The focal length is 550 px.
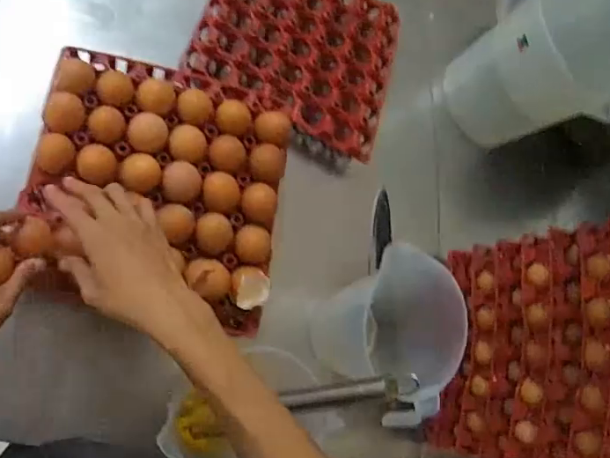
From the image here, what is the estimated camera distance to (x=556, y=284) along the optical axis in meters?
0.605

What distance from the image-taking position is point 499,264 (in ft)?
2.294

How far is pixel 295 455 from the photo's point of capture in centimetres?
38.2

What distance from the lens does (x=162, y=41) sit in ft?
2.365

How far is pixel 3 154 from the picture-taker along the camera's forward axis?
592 millimetres

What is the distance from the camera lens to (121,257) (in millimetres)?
402

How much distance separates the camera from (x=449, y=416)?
0.754m

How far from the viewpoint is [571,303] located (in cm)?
58.2
